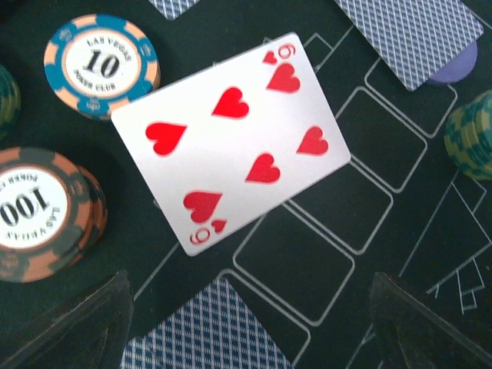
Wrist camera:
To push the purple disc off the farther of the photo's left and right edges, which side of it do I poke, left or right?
right

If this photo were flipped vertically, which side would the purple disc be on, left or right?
right

